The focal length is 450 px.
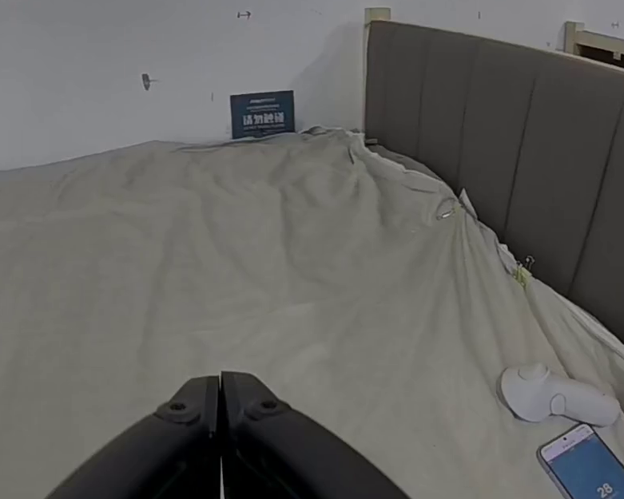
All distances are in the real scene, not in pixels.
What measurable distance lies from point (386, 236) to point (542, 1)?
47.69 inches

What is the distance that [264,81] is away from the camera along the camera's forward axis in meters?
1.17

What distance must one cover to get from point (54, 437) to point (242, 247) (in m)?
0.39

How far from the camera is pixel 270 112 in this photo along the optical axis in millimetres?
1223

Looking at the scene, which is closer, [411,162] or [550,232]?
[550,232]

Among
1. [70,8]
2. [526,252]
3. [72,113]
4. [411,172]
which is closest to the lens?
[526,252]

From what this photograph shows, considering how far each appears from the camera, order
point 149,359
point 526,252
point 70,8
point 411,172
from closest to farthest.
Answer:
1. point 149,359
2. point 526,252
3. point 411,172
4. point 70,8

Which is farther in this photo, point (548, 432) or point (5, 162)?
point (5, 162)

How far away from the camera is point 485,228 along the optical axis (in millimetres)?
684

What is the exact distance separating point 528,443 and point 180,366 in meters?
0.38

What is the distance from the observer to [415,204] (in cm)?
79.1

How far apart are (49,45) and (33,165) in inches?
13.59

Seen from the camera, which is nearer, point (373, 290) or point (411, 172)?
point (373, 290)

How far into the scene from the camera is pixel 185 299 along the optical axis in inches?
22.98

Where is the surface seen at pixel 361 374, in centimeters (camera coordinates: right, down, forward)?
(5.6, 13.7, 48.8)

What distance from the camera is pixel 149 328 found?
0.53 metres

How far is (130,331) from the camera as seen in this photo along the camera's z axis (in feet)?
1.73

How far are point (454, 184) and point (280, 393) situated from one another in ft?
1.68

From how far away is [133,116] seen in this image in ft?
3.65

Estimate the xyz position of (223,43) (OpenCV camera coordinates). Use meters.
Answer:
(-0.223, -0.540, 1.090)

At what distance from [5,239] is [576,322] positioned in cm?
88.7

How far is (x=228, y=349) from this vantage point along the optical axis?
516mm

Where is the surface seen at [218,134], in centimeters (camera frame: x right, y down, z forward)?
(-25.7, -31.9, 121.2)
